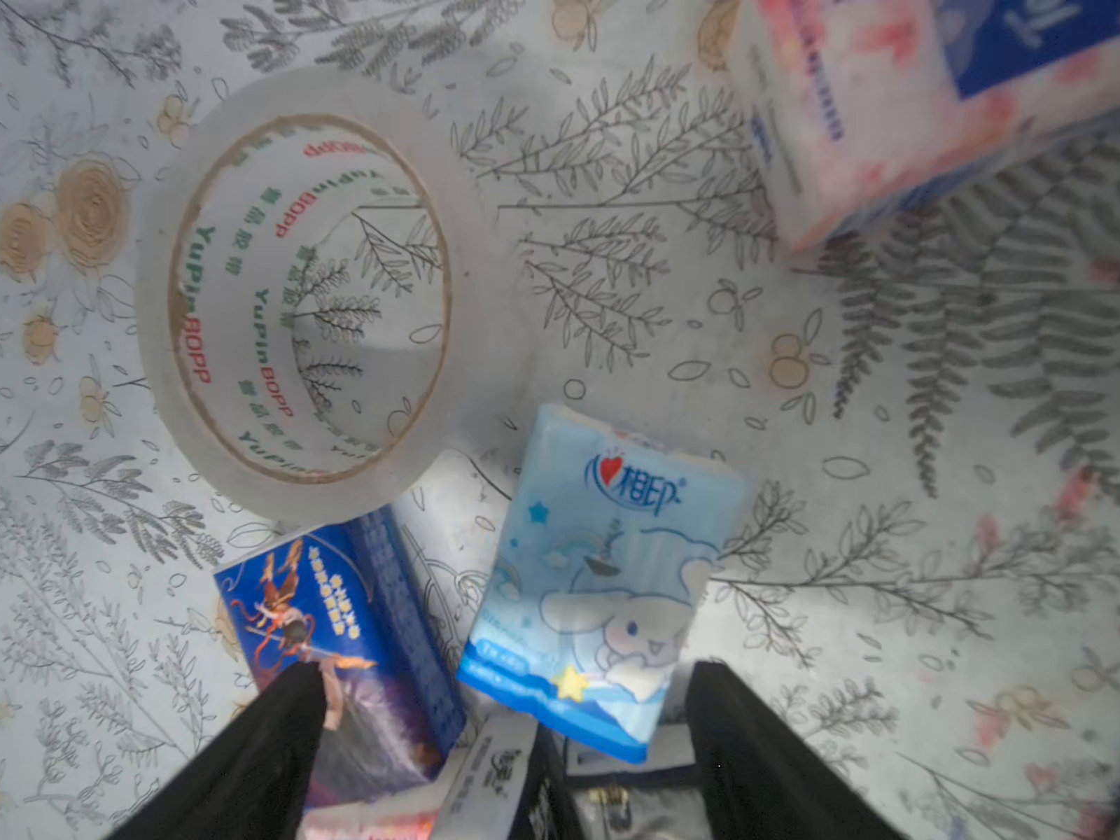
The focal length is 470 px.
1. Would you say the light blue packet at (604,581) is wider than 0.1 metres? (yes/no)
No
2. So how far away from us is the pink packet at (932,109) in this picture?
~0.088 metres
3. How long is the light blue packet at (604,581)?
~0.071 metres
